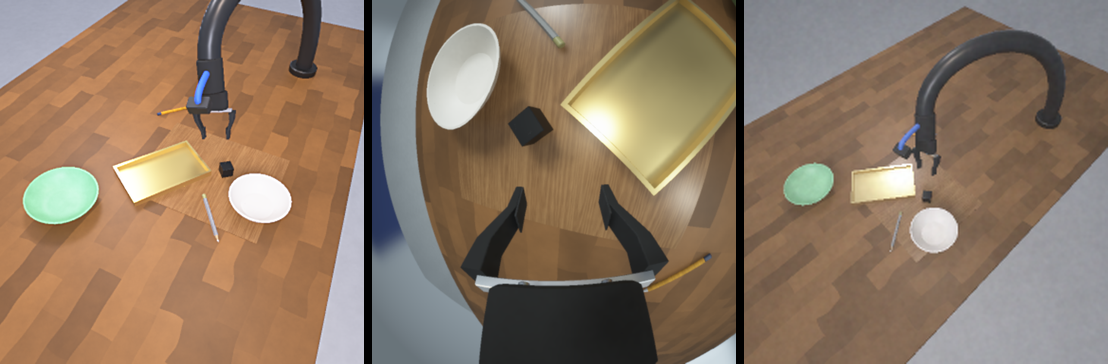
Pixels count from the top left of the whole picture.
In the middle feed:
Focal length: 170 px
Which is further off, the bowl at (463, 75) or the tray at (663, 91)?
the bowl
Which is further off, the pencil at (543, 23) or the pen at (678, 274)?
the pen
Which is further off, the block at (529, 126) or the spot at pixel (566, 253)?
the spot at pixel (566, 253)
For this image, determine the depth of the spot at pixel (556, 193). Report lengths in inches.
7.5 inches
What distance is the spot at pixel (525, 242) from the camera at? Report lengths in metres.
0.234 metres
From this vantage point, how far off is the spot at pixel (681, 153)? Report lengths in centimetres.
13.0 centimetres
